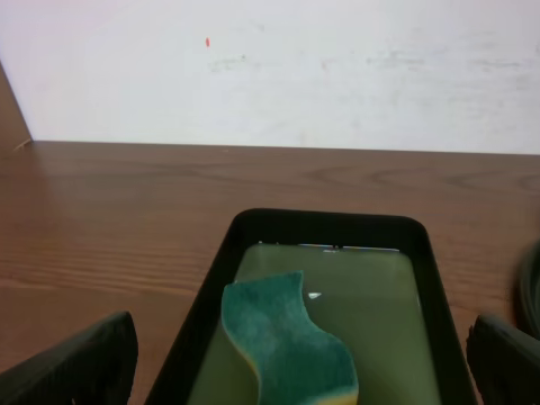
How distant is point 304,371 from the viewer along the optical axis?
0.757 feet

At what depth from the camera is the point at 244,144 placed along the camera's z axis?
0.614 meters

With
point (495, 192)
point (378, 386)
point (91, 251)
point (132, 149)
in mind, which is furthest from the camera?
point (132, 149)

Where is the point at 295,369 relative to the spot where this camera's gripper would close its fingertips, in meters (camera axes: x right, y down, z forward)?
(0.009, 0.074, 0.139)

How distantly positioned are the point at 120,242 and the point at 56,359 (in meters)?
0.363

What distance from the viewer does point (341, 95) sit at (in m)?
0.540

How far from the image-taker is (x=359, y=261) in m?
0.358

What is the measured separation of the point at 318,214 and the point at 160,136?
37.5 centimetres

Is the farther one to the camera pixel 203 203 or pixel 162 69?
pixel 162 69

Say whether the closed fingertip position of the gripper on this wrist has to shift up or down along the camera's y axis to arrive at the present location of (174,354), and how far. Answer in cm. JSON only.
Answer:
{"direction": "down", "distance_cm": 6.8}

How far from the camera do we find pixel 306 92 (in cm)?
54.7

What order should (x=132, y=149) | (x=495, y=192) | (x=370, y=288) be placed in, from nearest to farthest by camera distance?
(x=370, y=288) < (x=495, y=192) < (x=132, y=149)

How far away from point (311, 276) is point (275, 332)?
0.094m

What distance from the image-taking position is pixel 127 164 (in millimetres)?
586

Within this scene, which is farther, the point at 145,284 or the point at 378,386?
the point at 145,284

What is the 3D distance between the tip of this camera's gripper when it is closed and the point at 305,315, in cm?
18.1

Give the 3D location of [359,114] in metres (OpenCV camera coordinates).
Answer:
(0.138, -0.135, 0.551)

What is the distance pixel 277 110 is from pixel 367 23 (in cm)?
17.9

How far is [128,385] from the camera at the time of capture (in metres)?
0.096

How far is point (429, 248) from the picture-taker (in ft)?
1.043

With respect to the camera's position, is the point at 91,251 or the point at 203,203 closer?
the point at 91,251

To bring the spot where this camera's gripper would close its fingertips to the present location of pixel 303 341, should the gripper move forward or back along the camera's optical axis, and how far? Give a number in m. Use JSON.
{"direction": "forward", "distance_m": 0.155}

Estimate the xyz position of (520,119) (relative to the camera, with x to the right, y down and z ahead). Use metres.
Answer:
(0.381, -0.126, 0.521)

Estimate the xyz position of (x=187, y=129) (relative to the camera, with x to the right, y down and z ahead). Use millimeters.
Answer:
(-135, -120, 619)

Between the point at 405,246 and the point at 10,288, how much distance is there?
0.380 meters

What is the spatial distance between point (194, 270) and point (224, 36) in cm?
34.2

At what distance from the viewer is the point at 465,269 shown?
0.340 m
